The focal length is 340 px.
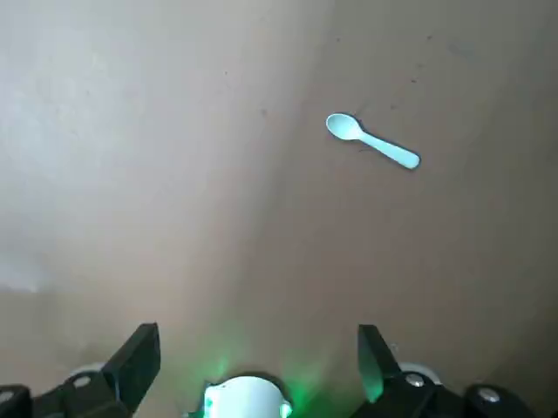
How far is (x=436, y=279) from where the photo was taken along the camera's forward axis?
1.956ft

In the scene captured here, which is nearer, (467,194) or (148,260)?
(467,194)

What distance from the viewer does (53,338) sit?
2.140 feet

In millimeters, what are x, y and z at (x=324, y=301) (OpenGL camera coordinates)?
(81, -167, -615)

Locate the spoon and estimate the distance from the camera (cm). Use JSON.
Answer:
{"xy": [374, 140], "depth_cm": 49.6}

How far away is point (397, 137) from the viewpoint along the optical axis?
493 millimetres

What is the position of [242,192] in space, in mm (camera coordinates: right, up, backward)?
(-58, 29, -529)

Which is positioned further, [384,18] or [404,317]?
[404,317]

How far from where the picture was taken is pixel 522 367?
2.238 feet

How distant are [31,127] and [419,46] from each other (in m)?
0.557

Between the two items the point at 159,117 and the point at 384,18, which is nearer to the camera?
the point at 384,18

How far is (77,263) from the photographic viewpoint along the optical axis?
0.583 meters

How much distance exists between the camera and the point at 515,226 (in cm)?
55.3

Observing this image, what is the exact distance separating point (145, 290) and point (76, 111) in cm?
31.7

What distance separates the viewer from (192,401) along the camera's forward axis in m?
0.725

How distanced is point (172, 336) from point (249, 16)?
1.859 feet

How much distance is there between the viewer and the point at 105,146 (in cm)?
49.9

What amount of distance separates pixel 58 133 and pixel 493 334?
2.737 ft
